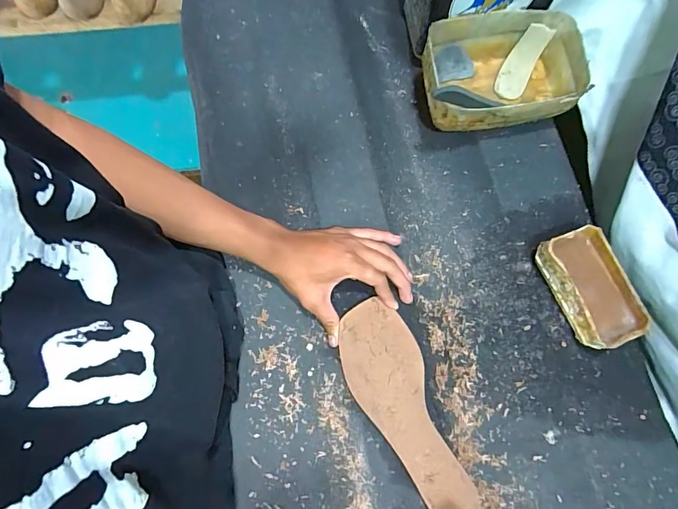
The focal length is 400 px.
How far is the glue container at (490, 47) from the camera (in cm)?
48.8
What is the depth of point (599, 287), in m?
0.420
